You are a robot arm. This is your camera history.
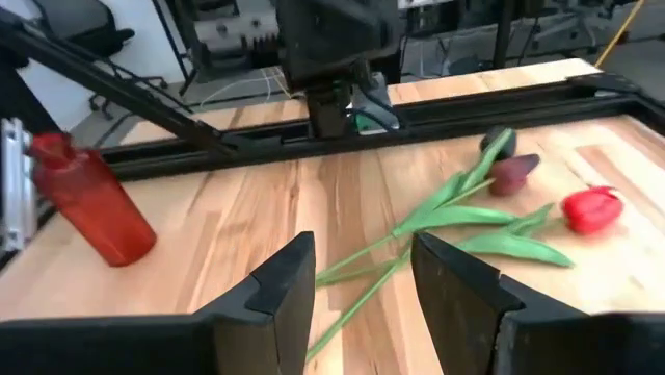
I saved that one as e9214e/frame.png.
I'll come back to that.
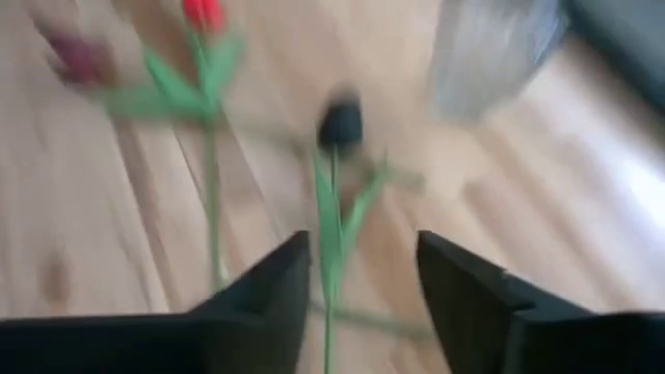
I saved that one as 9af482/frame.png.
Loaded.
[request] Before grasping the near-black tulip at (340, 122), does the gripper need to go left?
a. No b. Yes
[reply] b. Yes
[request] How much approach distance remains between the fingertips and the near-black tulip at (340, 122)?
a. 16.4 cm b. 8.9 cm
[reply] a. 16.4 cm
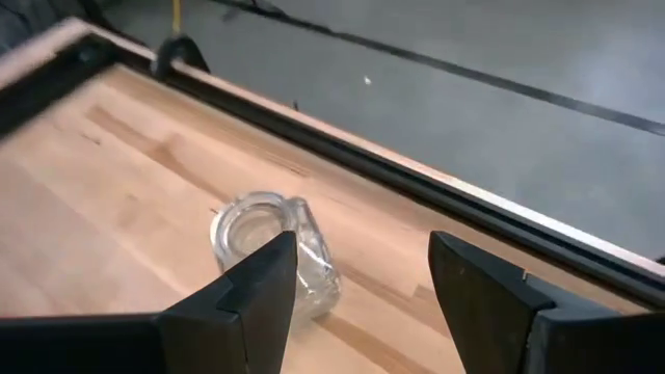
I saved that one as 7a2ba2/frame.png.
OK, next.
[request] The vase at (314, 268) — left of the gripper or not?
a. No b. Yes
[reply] b. Yes
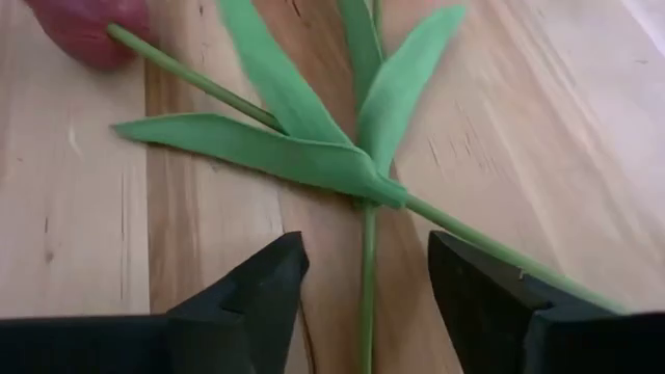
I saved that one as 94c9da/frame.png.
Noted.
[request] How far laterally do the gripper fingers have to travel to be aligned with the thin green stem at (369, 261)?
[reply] left 0.1 cm
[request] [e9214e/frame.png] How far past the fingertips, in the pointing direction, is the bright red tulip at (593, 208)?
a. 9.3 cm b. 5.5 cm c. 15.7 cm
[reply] c. 15.7 cm
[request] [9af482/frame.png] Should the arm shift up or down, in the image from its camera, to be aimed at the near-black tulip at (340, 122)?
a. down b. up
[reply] b. up
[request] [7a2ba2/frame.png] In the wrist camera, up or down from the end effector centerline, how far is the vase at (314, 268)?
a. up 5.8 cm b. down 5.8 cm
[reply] b. down 5.8 cm
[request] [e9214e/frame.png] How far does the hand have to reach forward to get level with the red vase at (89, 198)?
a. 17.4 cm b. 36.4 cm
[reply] a. 17.4 cm
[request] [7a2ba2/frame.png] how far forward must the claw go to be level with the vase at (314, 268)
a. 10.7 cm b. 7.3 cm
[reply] b. 7.3 cm
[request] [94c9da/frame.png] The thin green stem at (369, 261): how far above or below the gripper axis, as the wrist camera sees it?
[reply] down 0.3 cm
